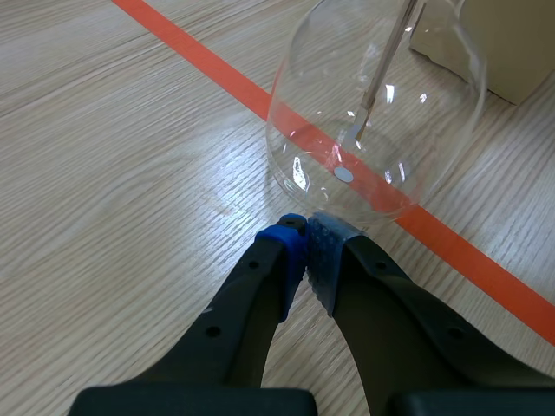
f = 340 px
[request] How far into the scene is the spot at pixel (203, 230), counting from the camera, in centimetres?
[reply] Its depth is about 17.7 centimetres.
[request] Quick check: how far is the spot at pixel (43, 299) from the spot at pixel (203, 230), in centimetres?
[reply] Approximately 7.8 centimetres.
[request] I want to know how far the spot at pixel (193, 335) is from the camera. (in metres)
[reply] About 0.079 metres.
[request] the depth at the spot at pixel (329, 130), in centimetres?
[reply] 21.8 centimetres from the camera.
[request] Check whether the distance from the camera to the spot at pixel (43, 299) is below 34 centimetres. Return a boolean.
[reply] True
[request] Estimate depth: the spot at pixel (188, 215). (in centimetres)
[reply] Depth: 18.0 centimetres.
